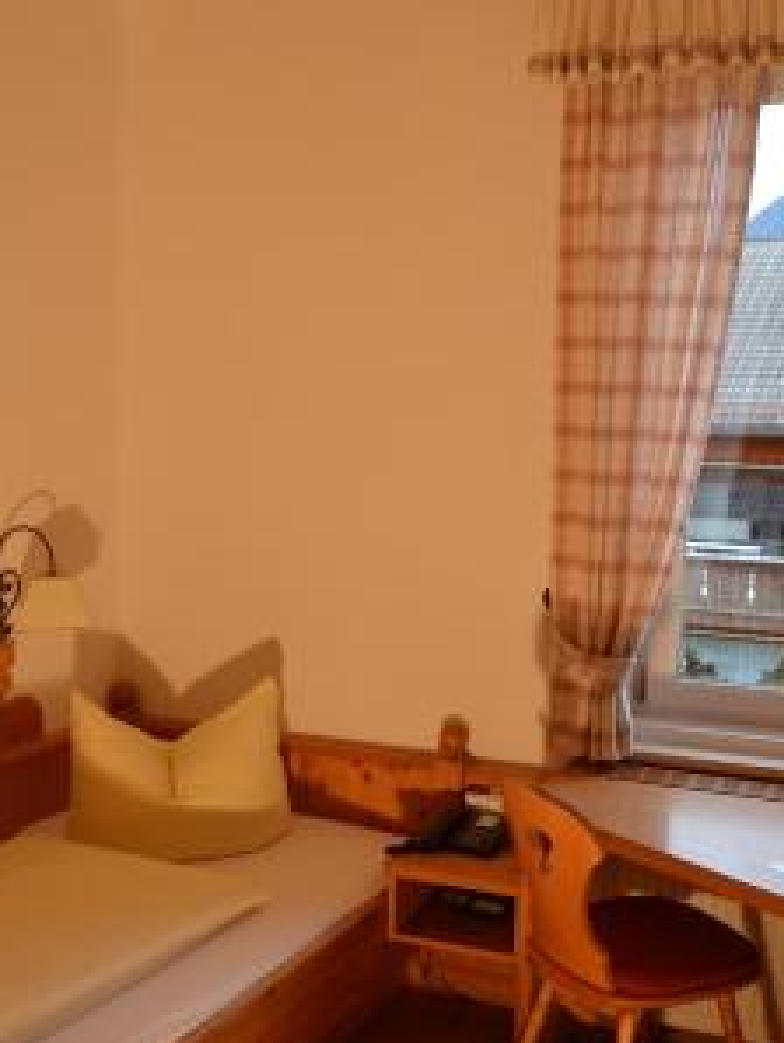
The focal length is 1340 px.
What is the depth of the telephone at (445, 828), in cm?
323.4
